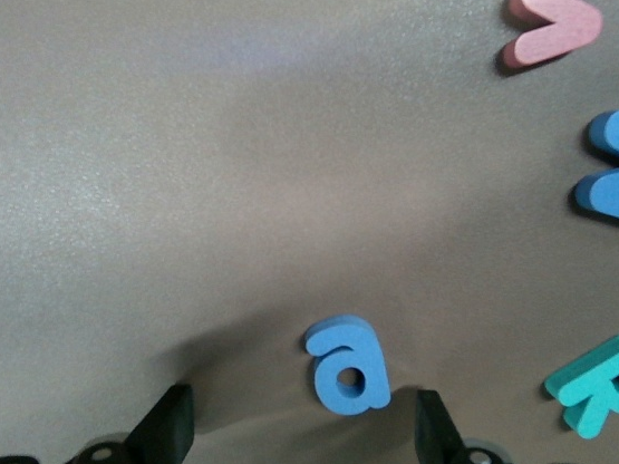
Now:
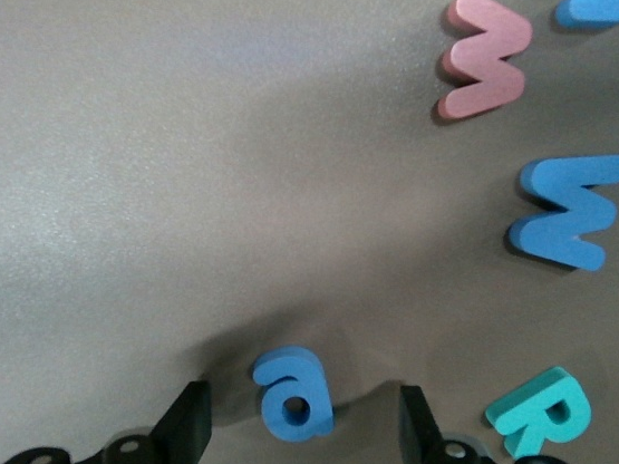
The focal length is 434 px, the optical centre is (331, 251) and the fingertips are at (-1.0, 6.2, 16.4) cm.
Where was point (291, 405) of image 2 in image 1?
[346, 376]
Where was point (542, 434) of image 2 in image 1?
[607, 405]
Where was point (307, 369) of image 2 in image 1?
[363, 338]
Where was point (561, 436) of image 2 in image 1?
out of view
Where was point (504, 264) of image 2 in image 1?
[570, 226]
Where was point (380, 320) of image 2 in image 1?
[437, 287]
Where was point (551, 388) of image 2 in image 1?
[617, 357]
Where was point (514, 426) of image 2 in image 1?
[577, 397]
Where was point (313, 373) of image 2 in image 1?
[370, 342]
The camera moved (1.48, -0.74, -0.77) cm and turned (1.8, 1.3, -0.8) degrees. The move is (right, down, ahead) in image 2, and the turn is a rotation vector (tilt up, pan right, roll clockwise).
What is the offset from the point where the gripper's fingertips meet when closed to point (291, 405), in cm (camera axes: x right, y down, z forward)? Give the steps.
In image 1: (346, 376)
Lens distortion: small
With the camera's turn undone = (346, 376) rotated by (-1.8, -1.3, 0.8) degrees = (334, 391)
Parallax in x = 334 − 291 = 43 px
Pixels from centre = 334 − 331 = 3 px
Depth = (focal length × move right − pixels from centre × move ahead) ÷ parallax = (434 × 1.48 − 3 × (-0.77)) ÷ 43 = (642.32 − (-2.31)) ÷ 43 = 644.63 ÷ 43 = 15.0 cm
Right of the camera = (x − centre x) × depth ÷ focal length = (291 − 331) × 15.0 ÷ 434 = -1.4 cm
Down from the camera = (y − centre y) × depth ÷ focal length = (405 − 251) × 15.0 ÷ 434 = 5.3 cm
Offset = (right, down, depth) − fingertips = (-1.4, 5.3, 15.0) − (-1.0, 6.2, 16.4) = (-0.4, -0.9, -1.4) cm
Between the fingers? yes
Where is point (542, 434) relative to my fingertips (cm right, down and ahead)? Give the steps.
In image 1: (607, 405)
Lens distortion: small
With the camera's turn undone = (607, 405) rotated by (-1.8, -1.3, 0.8) degrees = (594, 422)
Parallax in x = 594 − 542 = 52 px
Pixels from centre = 594 − 331 = 263 px
Depth = (focal length × move right − pixels from centre × move ahead) ÷ parallax = (434 × 1.48 − 263 × (-0.77)) ÷ 52 = (642.32 − (-202.51)) ÷ 52 = 844.83 ÷ 52 = 16.2 cm
Right of the camera = (x − centre x) × depth ÷ focal length = (542 − 331) × 16.2 ÷ 434 = 7.9 cm
Down from the camera = (y − centre y) × depth ÷ focal length = (434 − 251) × 16.2 ÷ 434 = 6.8 cm
Offset = (right, down, depth) − fingertips = (7.9, 6.8, 16.2) − (-1.0, 6.2, 16.4) = (8.9, 0.6, -0.2) cm
Between the fingers? no
